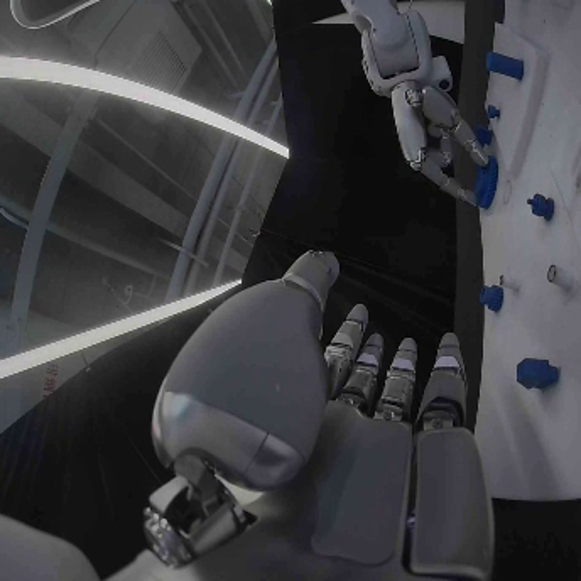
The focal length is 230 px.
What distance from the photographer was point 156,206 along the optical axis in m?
1.94

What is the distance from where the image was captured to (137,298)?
6.662 feet

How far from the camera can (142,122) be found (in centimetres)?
162.1

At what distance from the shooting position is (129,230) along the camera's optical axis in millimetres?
1817

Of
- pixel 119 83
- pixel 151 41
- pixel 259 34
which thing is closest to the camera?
pixel 119 83

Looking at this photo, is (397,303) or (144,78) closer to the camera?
(397,303)

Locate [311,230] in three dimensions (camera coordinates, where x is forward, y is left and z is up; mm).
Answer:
(1408, -133, 305)

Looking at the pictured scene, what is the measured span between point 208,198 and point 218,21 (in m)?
1.67

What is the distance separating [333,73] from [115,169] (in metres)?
1.94

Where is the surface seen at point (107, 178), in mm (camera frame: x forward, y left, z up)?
(1541, 1662, 772)

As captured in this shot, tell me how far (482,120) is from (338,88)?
4.001 ft

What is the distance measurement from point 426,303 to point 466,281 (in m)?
0.78

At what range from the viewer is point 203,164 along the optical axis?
216.5 cm

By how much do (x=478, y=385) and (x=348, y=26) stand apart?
1.58m

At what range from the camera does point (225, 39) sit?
5.978ft

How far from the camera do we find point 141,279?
201.4 centimetres

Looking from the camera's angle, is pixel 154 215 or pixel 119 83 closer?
pixel 119 83

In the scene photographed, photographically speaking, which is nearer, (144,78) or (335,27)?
(335,27)

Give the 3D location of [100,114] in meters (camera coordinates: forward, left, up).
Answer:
(1.319, 1.685, 1.195)

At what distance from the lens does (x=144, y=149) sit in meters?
1.71

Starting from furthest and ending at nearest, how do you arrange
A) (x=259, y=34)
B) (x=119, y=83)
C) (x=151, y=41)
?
(x=259, y=34) → (x=151, y=41) → (x=119, y=83)

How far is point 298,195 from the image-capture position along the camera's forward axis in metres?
1.52

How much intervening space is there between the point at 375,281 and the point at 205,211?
1739 mm
